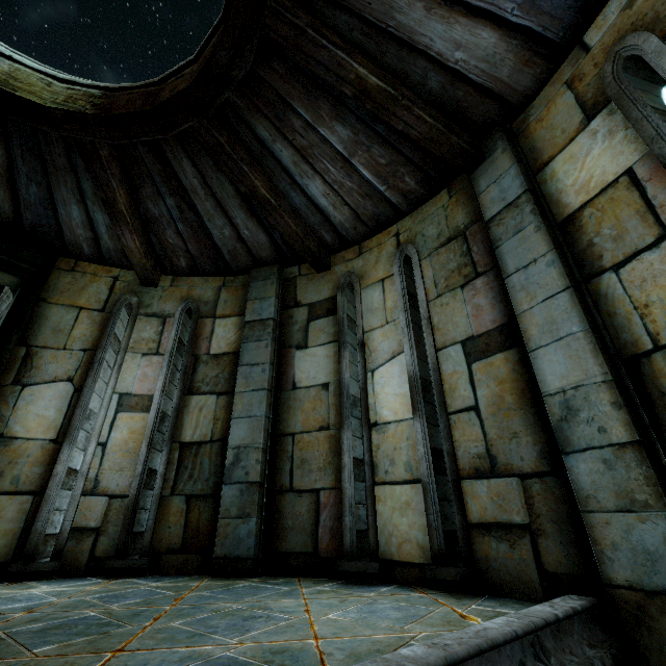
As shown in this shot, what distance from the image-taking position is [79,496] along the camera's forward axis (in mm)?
3930

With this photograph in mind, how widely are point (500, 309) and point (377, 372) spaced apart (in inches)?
59.4

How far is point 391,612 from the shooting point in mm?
2133

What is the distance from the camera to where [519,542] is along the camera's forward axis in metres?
2.48

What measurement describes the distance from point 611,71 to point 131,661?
4.74 meters

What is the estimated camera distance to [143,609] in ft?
7.57

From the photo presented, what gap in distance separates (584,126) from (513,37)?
3.27 ft

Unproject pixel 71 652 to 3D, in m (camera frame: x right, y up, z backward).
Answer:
(-1.23, -1.50, -1.57)

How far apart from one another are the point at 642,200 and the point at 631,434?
1580mm

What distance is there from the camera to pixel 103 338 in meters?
4.85

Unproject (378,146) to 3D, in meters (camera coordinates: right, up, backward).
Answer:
(0.51, 2.08, -3.72)

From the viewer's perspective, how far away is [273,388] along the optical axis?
448 cm

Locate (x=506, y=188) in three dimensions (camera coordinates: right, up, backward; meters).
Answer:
(1.69, 1.41, -3.26)

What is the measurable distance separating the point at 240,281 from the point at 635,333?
16.4 feet

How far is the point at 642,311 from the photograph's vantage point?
2.18m

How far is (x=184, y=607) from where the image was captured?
234 centimetres

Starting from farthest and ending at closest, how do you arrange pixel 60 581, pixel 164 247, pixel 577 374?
pixel 164 247, pixel 60 581, pixel 577 374

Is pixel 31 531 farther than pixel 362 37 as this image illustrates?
Yes

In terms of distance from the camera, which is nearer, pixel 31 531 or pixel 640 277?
pixel 640 277

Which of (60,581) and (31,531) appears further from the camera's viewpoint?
(31,531)

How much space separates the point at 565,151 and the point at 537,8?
114 cm

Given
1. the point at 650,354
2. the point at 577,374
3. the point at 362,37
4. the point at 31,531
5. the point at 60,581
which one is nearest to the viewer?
the point at 650,354

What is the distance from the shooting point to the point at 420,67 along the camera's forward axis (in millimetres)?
3066
